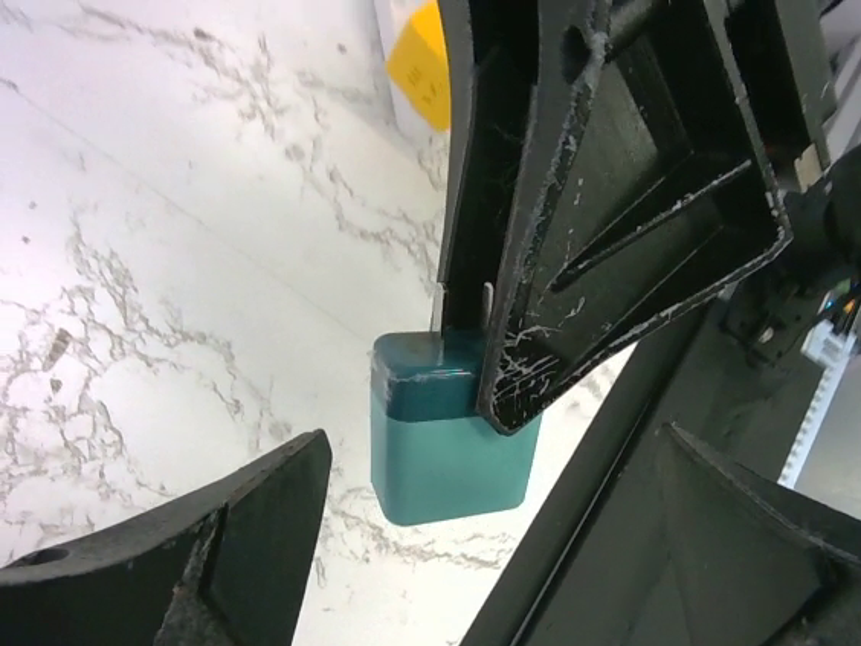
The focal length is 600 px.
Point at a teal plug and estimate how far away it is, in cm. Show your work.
Location: (443, 466)
Opposite edges: (455, 332), (455, 518)
Size in the image = 518 - 332 = 186 px
Actual size: about 4.8 cm
Depth = focal length * actual size / size in the image = 600 * 4.8 / 186 = 15.5 cm
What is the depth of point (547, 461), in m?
0.414
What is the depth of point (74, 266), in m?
0.359
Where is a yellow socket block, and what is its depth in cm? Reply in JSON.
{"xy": [419, 57], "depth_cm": 37.0}
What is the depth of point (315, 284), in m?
0.397
